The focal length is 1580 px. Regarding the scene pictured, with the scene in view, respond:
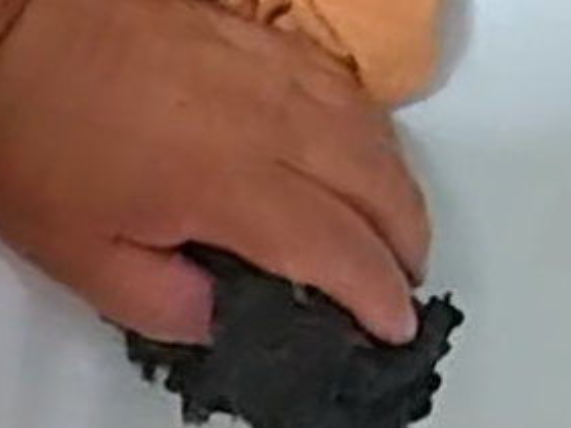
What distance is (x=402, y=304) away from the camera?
44.7cm

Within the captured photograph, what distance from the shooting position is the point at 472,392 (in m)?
0.540

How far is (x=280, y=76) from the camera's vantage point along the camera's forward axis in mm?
435

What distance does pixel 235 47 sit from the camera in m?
0.440

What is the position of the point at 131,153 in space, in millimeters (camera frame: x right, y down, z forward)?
(-40, -16, 420)

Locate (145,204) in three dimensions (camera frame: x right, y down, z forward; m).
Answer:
(-0.037, -0.003, 0.423)

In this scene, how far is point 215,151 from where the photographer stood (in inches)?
16.67

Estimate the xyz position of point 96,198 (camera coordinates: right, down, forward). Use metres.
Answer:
(-0.049, -0.004, 0.422)

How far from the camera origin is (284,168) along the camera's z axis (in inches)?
16.83

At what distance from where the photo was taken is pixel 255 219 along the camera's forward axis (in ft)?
1.392

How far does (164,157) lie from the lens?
421mm

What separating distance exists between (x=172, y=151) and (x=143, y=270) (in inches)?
1.34

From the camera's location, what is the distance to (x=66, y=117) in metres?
0.419
